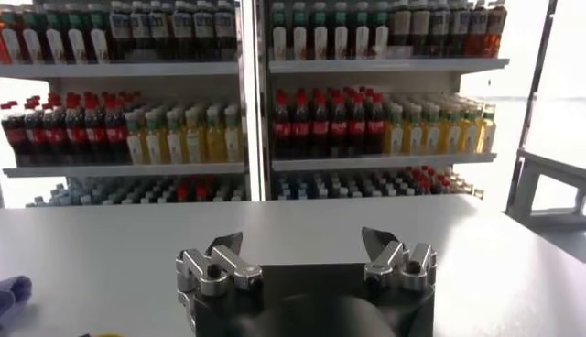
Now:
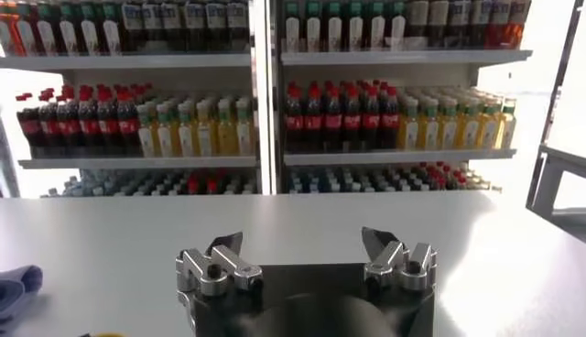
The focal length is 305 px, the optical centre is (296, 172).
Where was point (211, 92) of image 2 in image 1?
[200, 100]
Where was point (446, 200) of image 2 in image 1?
[427, 203]
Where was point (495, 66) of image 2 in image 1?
[475, 73]
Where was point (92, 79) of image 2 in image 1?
[80, 87]
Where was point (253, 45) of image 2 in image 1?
[240, 53]
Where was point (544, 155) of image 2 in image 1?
[522, 159]
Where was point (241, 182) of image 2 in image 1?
[230, 188]
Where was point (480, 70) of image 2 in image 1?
[461, 77]
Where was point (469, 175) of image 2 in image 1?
[453, 178]
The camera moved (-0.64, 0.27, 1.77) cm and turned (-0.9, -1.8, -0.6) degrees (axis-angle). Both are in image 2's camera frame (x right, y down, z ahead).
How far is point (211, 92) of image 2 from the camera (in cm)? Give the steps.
In image 1: (200, 100)
Lens distortion: small
Without the rotation = (200, 100) rotated by (0.9, 1.8, 0.6) degrees = (211, 95)
Disparity in y = 95 - 92 = 3 px, too small to triangulate
Depth by eye ≈ 136.0 cm
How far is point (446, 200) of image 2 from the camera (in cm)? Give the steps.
In image 1: (427, 203)
Lens distortion: small
Without the rotation = (427, 203) rotated by (0.9, 1.8, 0.6) degrees = (438, 200)
Disparity in x = 438 - 446 = -8 px, too small to triangulate
Depth by eye ≈ 57.5 cm
